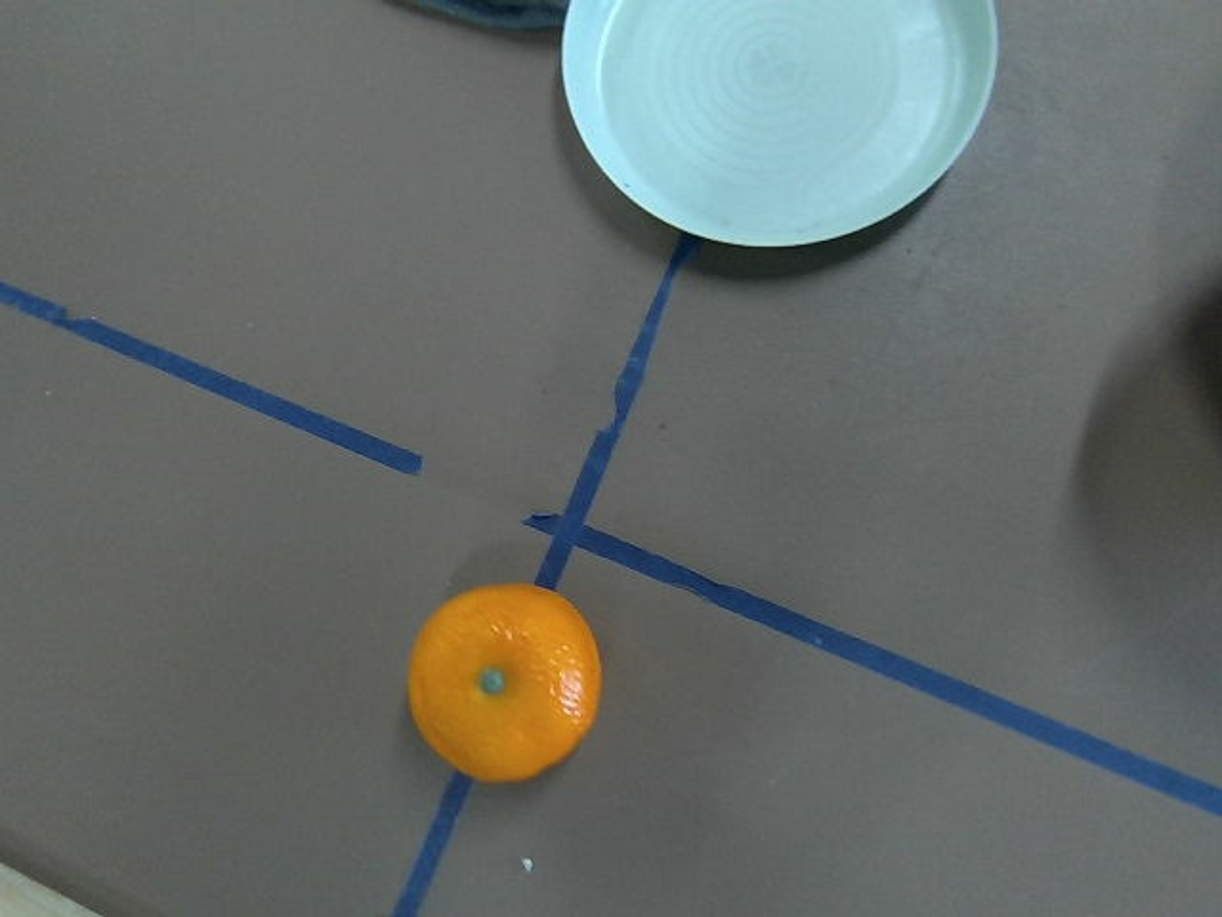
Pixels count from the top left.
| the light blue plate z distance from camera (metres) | 0.367 |
